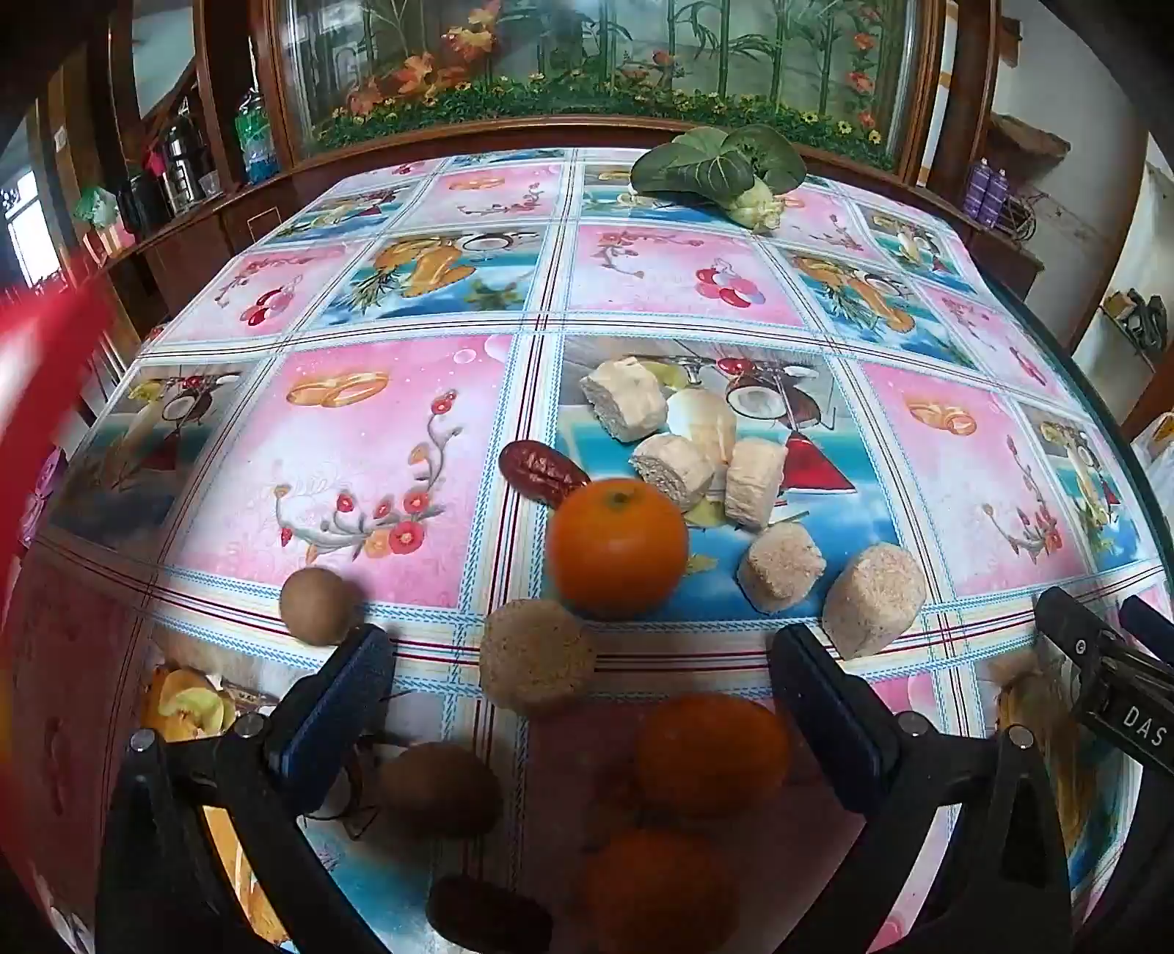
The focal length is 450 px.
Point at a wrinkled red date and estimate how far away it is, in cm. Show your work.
Pixel: (541, 472)
Opposite edges: (526, 498), (555, 450)
Apparent size = √((555 - 526)² + (498 - 450)²) = 56 px
Actual size ≈ 1.7 cm
Distance = focal length · actual size / apparent size = 450 · 1.7 / 56 = 13.7 cm
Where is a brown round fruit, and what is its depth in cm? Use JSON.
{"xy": [318, 606], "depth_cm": 10.3}
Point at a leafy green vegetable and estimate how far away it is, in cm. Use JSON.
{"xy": [723, 173], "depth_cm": 27.1}
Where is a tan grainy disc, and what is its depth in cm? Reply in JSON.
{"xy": [537, 664], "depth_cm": 9.6}
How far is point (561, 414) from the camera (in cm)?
16.5
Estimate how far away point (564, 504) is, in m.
0.113
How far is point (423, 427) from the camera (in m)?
0.162
